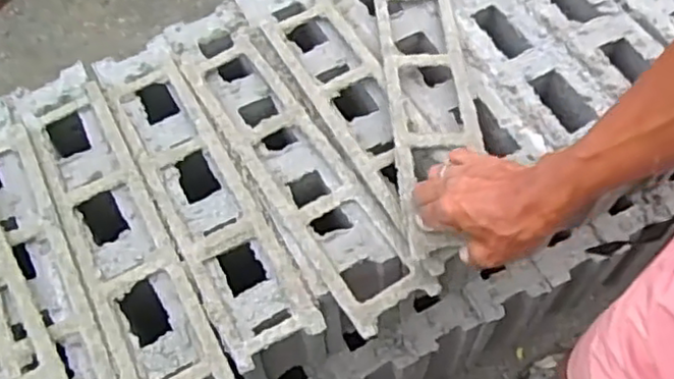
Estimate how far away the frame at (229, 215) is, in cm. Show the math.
Edges: (152, 72), (277, 340)
True span ≈ 30.7 cm
Span in pixels = √((277 − 152)² + (340 − 72)²) = 296 px
Focal length ≈ 680 px
Distance = focal length × true span ÷ span in pixels = 680 × 30.7 ÷ 296 = 70.5 cm
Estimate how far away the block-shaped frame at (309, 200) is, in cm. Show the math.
Edges: (256, 29), (413, 291)
True span ≈ 31.8 cm
Span in pixels = √((413 − 256)² + (291 − 29)²) = 305 px
Distance = focal length × true span ÷ span in pixels = 680 × 31.8 ÷ 305 = 70.9 cm
